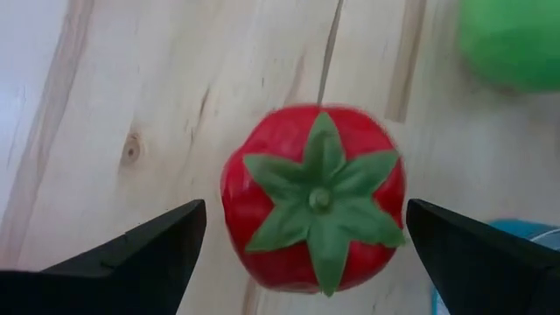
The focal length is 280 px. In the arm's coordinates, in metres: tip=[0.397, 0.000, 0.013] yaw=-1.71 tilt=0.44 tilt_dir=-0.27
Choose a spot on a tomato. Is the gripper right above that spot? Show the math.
Tomato: at (312, 200)
Spot straight below the gripper: (308, 209)
Offset right in the picture ≈ -0.004 m
Offset up in the picture ≈ 0.006 m
Picture right, in the arm's axes = (cos(yaw), sin(yaw)) = (cos(-1.71), sin(-1.71)) = (-0.139, -0.990)
Picture up, in the arm's axes = (-sin(yaw), cos(yaw)) = (0.990, -0.139)
Move = offset right × picture right + offset up × picture up = -0.004 × (-0.139, -0.990) + 0.006 × (0.990, -0.139) = (0.006, 0.003) m
Goal = tip + move = (0.397, 0.000) + (0.006, 0.003) = (0.403, 0.003) m
Distance to move = √(0.006² + 0.003²) = 0.007 m
Lined up (within 0.02 m)? 0.007 < 0.02, so yes
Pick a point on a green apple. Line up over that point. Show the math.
Green apple: at (513, 39)
Spot straight below the gripper: (308, 209)
Offset right in the picture ≈ 0.076 m
Offset up in the picture ≈ 0.064 m
Picture right, in the arm's axes = (cos(yaw), sin(yaw)) = (cos(-1.71), sin(-1.71)) = (-0.139, -0.990)
Picture up, in the arm's axes = (-sin(yaw), cos(yaw)) = (0.990, -0.139)
Move = offset right × picture right + offset up × picture up = 0.076 × (-0.139, -0.990) + 0.064 × (0.990, -0.139) = (0.053, -0.084) m
Goal = tip + move = (0.397, 0.000) + (0.053, -0.084) = (0.450, -0.084) m
Distance to move = √(0.053² + (-0.084)²) = 0.099 m
Already lined up (within 0.02 m)? 0.099 ≥ 0.02, so no
